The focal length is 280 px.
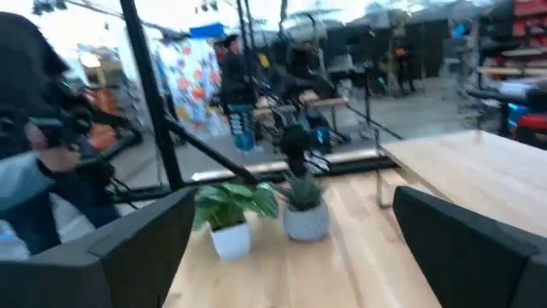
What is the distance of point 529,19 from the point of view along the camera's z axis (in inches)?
117.73

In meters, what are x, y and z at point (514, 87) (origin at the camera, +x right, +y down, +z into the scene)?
(1.384, -0.378, 1.569)

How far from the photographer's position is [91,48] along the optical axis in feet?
10.394

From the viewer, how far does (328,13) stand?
353.3 centimetres

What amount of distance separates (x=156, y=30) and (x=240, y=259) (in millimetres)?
3760

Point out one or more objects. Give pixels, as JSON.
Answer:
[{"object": "person", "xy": [35, 146]}]

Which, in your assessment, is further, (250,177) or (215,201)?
(250,177)

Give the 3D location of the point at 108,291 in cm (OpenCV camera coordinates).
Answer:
(-3.6, 3.0, 5.9)

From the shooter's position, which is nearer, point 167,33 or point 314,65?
point 314,65

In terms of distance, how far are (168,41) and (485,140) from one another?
3711 millimetres

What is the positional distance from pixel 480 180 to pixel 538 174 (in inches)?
2.91

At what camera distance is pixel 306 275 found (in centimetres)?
45.1

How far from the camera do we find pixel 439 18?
371.2 cm

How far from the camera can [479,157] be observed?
44.2 cm

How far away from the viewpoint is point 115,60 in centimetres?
331.5

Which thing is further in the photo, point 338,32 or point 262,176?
point 338,32

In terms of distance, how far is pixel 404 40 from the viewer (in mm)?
3885

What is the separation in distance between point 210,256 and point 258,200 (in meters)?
0.148
